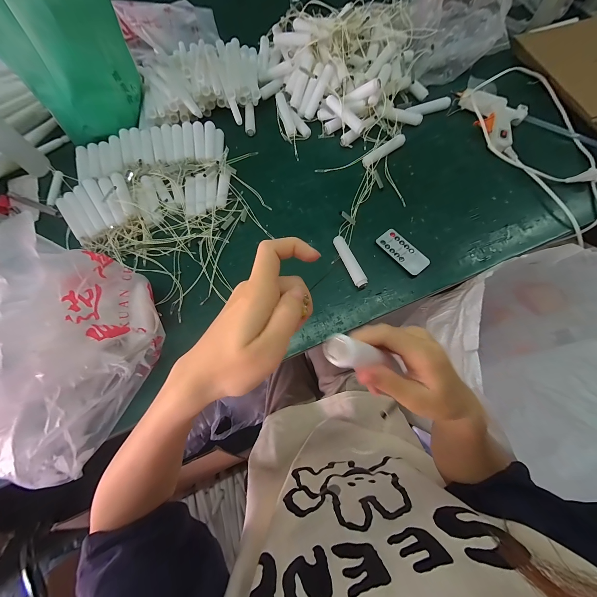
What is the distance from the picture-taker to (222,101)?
53.0 cm

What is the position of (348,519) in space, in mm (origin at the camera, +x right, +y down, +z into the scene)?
(52, 233, 269)

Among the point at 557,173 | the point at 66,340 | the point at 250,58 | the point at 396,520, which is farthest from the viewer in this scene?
the point at 250,58

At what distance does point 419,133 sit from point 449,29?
24.0cm

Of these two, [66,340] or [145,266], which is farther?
[145,266]

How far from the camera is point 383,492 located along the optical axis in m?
0.306

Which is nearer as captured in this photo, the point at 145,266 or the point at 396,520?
the point at 396,520

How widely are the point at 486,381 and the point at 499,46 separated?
2.249 feet

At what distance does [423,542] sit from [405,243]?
35.7 cm

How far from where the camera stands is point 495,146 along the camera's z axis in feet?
1.527

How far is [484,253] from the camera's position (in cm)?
40.3

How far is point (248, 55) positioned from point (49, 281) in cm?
60.1

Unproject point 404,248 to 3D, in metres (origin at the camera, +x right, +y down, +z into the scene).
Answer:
(0.167, -0.080, 0.405)

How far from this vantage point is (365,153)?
47.2 cm

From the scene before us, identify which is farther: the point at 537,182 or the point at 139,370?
the point at 537,182

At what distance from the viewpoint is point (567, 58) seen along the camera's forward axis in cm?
57.3

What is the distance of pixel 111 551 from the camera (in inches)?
8.22

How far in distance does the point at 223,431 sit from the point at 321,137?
990mm

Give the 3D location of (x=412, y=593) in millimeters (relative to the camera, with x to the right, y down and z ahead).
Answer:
(80, 207, 179)

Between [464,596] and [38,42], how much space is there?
822 mm

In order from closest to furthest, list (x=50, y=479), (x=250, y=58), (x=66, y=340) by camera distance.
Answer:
(x=66, y=340), (x=50, y=479), (x=250, y=58)

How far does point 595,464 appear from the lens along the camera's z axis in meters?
0.372

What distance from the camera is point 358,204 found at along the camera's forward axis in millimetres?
441
